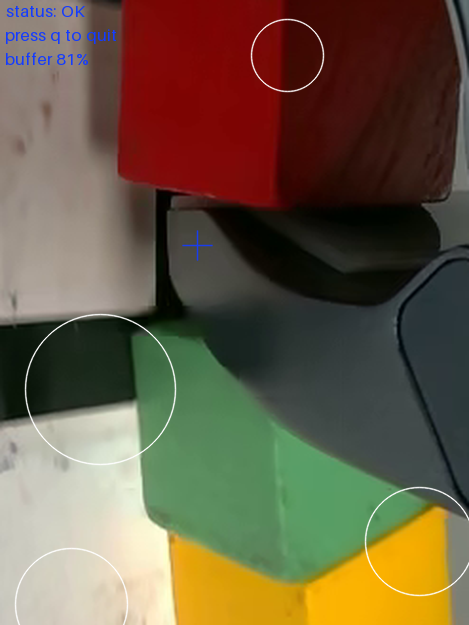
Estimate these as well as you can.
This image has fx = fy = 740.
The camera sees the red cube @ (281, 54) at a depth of 8.9 centimeters.
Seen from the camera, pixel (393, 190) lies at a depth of 10.4 centimeters.
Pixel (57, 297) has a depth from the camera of 13.8 centimeters.
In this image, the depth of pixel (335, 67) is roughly 9.4 centimeters.
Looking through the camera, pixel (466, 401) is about 7.1 centimeters away.
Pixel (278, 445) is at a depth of 12.4 centimeters.
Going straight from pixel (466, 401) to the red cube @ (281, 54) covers 4.7 centimeters.
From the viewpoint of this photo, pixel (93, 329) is 14.4 centimeters away.
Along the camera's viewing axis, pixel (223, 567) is 14.8 centimeters out.
